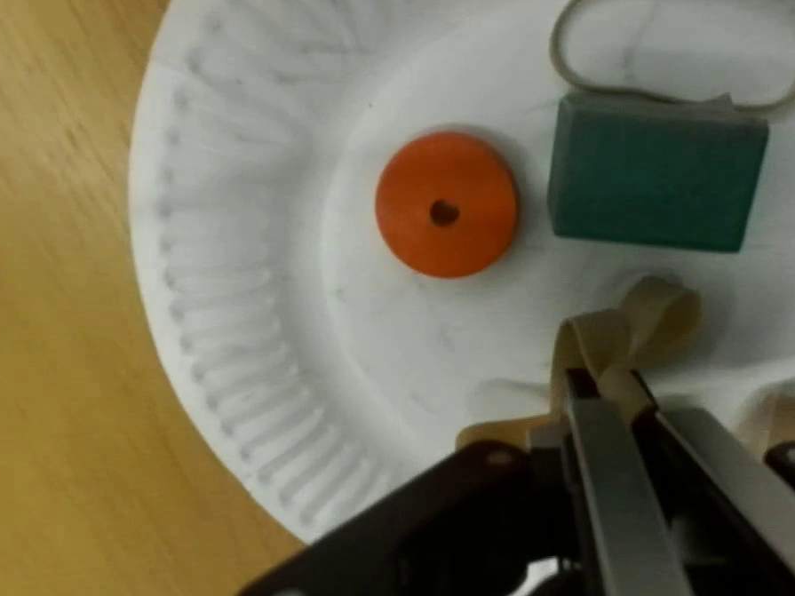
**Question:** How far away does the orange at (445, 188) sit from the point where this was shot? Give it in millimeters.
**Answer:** 172 mm from the camera.

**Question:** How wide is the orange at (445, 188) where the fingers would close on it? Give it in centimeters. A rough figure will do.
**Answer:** Somewhere near 4 cm.

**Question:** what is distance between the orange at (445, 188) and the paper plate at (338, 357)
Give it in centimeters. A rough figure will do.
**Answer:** They're about 6 cm apart.

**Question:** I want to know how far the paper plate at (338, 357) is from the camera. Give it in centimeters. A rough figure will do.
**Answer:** Its depth is about 19 cm.

